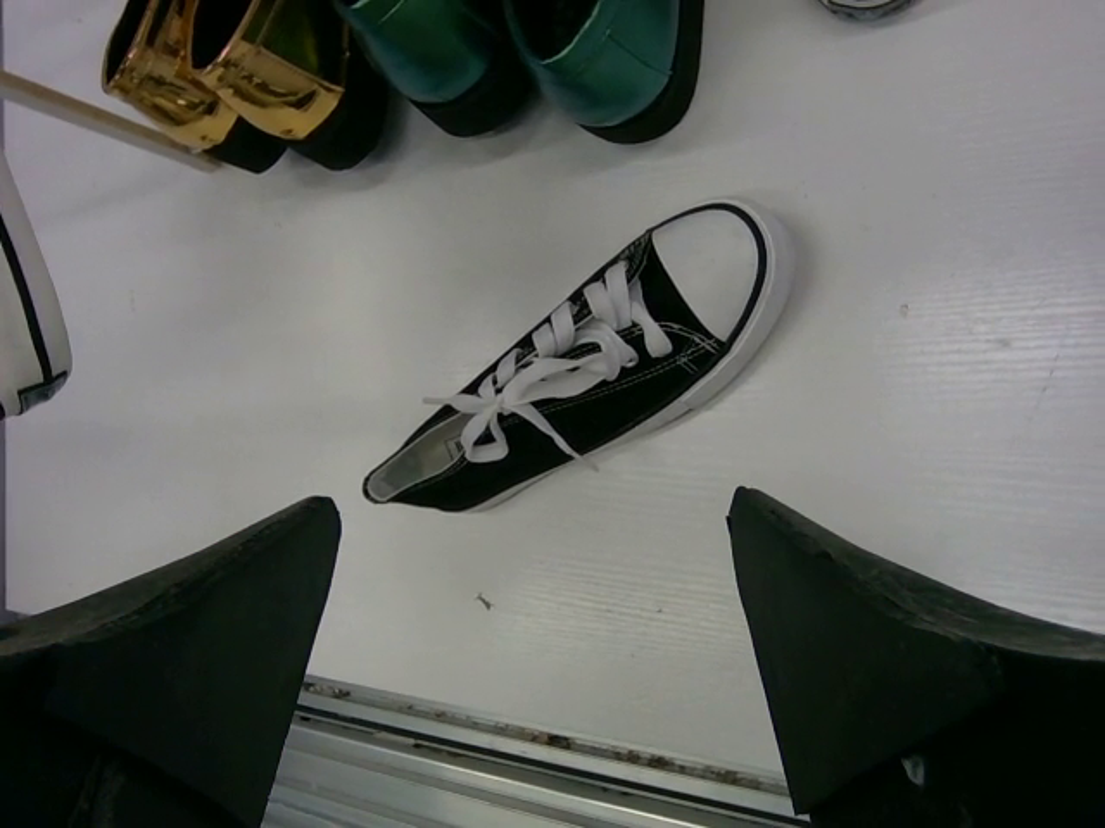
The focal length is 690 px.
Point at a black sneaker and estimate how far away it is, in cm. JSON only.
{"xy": [662, 328], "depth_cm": 33.6}
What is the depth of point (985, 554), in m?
0.31
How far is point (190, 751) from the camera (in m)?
0.09
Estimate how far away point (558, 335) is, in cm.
33.3
